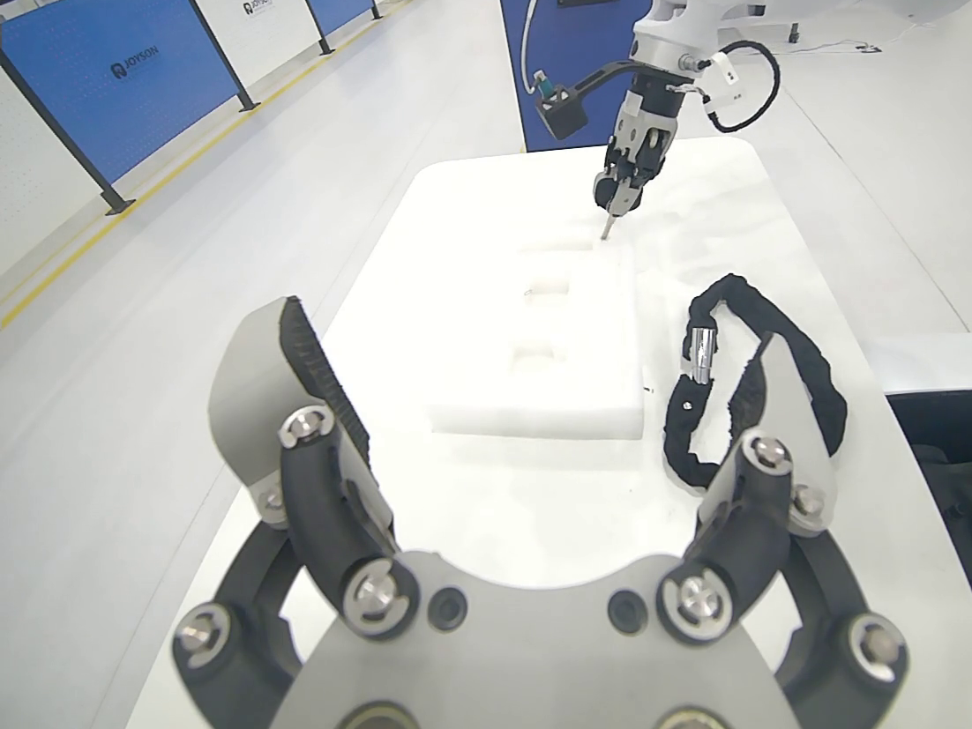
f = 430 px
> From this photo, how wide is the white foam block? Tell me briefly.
Around 21.5 cm, I'd say.
